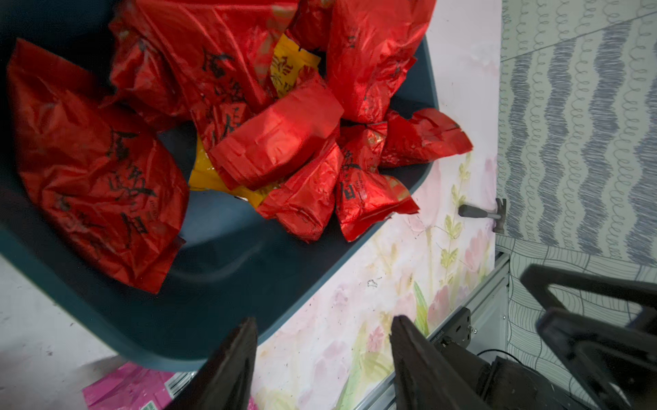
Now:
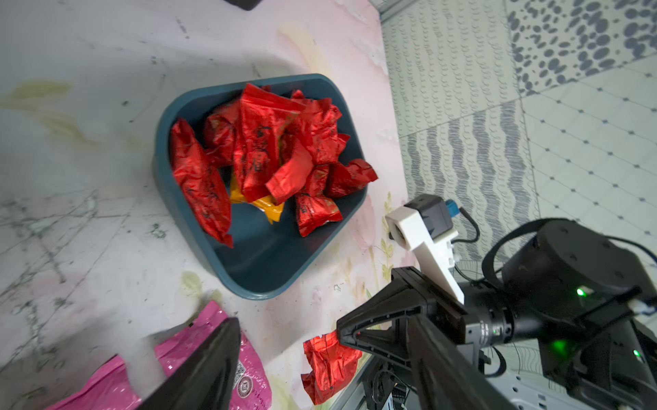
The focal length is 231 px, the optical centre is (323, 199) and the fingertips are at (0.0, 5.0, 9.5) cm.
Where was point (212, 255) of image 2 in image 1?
[97, 321]
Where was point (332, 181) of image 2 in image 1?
[386, 147]
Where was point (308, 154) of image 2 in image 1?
[331, 102]
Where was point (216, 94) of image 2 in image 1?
out of view
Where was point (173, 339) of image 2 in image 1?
[113, 377]
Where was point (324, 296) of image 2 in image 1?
[353, 295]
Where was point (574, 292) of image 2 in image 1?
out of view
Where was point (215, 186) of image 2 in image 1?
[144, 172]
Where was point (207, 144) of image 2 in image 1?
[110, 85]
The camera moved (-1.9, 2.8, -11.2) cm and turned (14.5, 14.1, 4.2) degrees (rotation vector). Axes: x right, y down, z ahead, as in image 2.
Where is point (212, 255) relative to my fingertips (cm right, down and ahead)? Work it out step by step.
In image 1: (97, 321)
Lens distortion: small
Without the rotation = (97, 321) rotated by (-14.5, -14.1, -4.2) degrees = (-134, 527)
Shift in x = -134 - 212 = -346 px
Pixels from centre = -134 - 323 = -457 px
Depth = (focal length * move right - pixels from centre * move ahead) / shift = (231 * (-1.9) - (-457) * (-11.2)) / (-346) = (-438.9 - 5118.4) / (-346) = -5557.3 / (-346) = 16.1 cm
Right of the camera ≈ -7.8 cm
Down from the camera ≈ 3.7 cm
From the fingertips = (right, down, depth) - fingertips = (-7.8, 3.7, 16.1) - (0.0, 5.0, 9.5) = (-7.8, -1.3, 6.6) cm
If I closed now, would that point be between the fingertips? no
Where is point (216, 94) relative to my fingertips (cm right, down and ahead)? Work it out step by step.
In image 1: out of view, so can't triangulate
Depth by eye ≈ 17.7 cm
Right of the camera ≈ -8.2 cm
Down from the camera ≈ -7.6 cm
From the fingertips = (right, down, depth) - fingertips = (-8.2, -7.6, 17.7) - (0.0, 5.0, 9.5) = (-8.2, -12.6, 8.2) cm
If I closed now, would that point be between the fingertips? no
